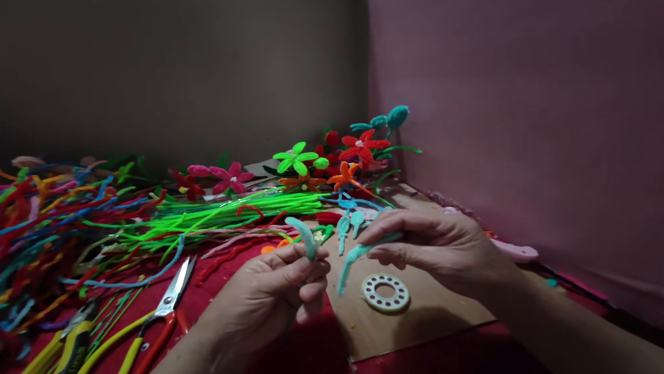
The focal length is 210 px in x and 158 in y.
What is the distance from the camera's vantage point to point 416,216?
162mm

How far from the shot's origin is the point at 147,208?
1.175 ft

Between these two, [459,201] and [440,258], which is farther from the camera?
[459,201]

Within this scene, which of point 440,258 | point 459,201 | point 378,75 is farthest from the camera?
point 378,75

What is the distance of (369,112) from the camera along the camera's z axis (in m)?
0.52

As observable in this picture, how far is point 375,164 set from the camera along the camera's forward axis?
1.405 ft

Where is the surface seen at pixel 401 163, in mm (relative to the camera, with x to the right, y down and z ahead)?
(153, -69, 482)

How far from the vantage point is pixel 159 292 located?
0.28m

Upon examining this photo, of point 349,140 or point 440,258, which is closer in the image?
point 440,258

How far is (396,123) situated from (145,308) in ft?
1.71

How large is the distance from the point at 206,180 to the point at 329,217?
315 millimetres

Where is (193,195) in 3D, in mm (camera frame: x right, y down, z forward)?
(-280, 23, 403)

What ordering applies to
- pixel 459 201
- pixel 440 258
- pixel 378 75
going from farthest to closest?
pixel 378 75 → pixel 459 201 → pixel 440 258

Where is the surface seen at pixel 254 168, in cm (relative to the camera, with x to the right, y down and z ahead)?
(-19.8, -6.2, 52.0)

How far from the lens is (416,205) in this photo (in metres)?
0.42

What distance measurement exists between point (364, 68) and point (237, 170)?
1.296ft

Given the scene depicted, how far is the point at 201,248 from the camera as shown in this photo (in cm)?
34.2

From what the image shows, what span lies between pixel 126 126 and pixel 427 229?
1.46 meters

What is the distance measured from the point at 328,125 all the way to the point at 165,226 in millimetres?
463

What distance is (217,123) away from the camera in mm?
732

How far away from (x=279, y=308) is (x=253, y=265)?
0.05 m

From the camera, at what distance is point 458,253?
151 millimetres
